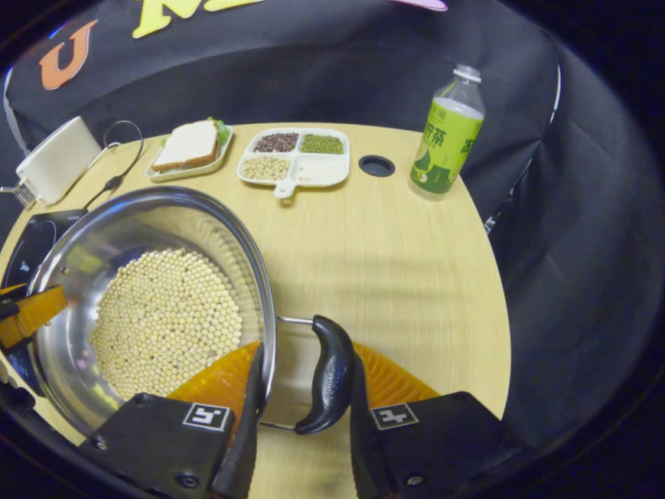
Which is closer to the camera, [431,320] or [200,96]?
[431,320]

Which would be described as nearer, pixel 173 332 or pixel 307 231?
pixel 173 332

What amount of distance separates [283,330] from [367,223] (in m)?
0.17

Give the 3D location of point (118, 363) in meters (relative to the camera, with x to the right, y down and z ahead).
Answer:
(-0.199, 0.128, 0.143)

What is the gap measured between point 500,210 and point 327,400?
0.95 meters

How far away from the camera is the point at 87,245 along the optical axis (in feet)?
0.53

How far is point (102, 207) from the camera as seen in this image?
6.30 inches

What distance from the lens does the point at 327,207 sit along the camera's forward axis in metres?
0.31

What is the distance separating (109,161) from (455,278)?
737 mm

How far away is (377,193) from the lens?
32.5 cm

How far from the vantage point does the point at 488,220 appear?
2.673 ft

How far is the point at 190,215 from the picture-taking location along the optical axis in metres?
0.18

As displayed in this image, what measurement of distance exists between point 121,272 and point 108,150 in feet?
1.78

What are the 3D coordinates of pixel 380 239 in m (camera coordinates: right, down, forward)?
(0.056, -0.012, 0.281)

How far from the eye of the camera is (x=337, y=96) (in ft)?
1.57

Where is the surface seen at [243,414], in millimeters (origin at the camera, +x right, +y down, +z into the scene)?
(-29, 67, 65)

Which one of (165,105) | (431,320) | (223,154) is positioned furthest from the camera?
(165,105)

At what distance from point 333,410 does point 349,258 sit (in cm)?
18.7

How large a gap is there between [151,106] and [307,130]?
0.47m

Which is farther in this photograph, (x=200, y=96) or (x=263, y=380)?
(x=200, y=96)

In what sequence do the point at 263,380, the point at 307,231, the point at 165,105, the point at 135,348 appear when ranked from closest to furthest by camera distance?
the point at 263,380 < the point at 135,348 < the point at 307,231 < the point at 165,105

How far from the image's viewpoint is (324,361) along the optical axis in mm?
114

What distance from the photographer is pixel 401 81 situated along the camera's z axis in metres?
0.43
